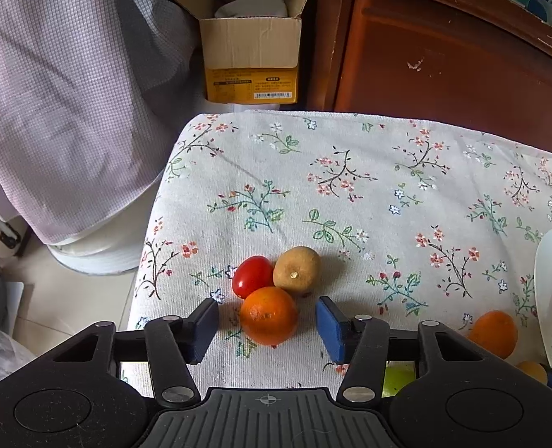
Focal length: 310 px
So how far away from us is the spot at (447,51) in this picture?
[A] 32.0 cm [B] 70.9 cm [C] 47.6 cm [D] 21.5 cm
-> [D] 21.5 cm
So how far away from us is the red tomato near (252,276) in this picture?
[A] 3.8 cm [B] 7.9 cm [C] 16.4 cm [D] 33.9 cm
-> [C] 16.4 cm
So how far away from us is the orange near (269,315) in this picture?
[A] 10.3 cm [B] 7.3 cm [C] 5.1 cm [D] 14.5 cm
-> [D] 14.5 cm
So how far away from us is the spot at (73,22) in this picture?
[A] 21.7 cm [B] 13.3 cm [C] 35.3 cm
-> [A] 21.7 cm
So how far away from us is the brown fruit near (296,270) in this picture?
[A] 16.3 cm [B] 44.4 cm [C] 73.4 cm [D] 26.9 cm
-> [A] 16.3 cm
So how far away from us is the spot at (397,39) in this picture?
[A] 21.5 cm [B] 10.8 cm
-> [A] 21.5 cm
